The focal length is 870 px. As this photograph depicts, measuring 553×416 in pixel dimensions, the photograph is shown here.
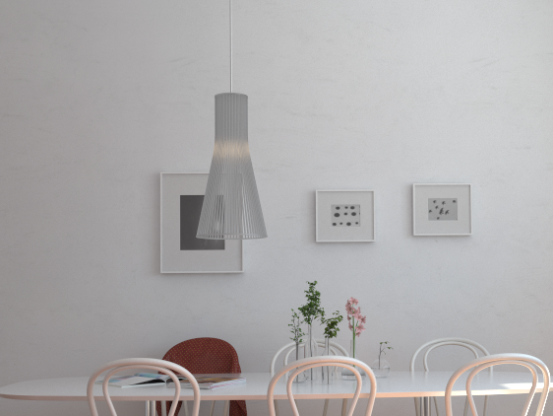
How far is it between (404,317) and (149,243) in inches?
54.9

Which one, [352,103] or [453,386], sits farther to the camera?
[352,103]

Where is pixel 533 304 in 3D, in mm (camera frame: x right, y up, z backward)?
(1361, -506, -4510)

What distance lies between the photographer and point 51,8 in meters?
4.77

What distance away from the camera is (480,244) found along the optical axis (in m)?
4.55

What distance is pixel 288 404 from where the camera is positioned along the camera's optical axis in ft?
14.8

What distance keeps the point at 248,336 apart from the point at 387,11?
1.88 metres

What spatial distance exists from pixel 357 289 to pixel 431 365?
0.56 metres

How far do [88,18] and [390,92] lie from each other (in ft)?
5.37

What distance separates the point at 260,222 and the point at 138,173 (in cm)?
130

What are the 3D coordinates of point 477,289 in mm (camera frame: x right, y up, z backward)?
(1062, -427, -4529)

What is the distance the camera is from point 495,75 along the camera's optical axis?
4.64m

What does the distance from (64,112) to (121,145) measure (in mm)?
342

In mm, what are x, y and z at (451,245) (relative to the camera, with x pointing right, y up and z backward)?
(924, -199, -4559)

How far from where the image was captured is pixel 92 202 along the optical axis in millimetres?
4652

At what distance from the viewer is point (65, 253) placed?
463 centimetres

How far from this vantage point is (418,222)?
453cm

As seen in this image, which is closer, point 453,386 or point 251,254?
point 453,386

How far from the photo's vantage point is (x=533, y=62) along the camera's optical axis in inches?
183

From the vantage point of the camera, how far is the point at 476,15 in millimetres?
4679

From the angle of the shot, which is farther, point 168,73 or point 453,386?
point 168,73
